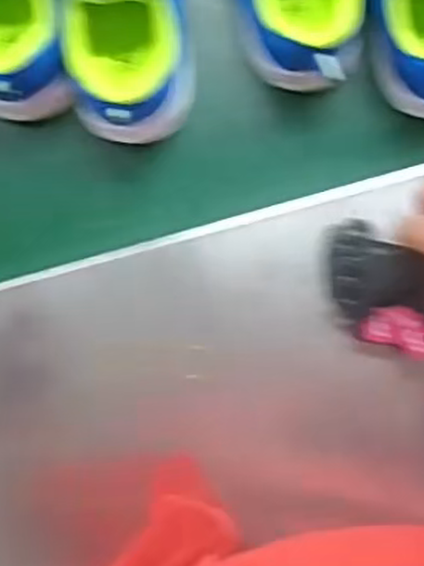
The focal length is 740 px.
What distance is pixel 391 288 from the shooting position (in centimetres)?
48.8

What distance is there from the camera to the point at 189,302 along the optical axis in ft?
1.768

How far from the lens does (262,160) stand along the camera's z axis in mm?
543

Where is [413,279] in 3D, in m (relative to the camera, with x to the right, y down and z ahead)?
(0.133, -0.003, 0.485)

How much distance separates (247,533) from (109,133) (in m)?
0.298

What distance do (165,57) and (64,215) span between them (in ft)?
0.479

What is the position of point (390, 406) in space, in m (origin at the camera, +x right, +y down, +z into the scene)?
(0.129, 0.088, 0.539)

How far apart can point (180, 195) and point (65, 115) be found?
3.98 inches

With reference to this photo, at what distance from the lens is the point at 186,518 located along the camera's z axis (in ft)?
1.566

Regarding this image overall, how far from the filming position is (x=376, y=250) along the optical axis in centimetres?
49.0

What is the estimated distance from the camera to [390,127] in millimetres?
547

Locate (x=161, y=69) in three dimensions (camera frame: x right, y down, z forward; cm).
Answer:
(-3.2, -13.8, 46.7)

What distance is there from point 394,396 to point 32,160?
313 mm

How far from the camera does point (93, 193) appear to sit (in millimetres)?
545

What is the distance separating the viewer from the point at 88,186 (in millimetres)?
543

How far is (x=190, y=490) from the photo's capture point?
50.0cm

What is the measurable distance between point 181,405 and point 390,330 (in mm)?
160

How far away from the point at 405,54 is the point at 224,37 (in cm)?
14.0
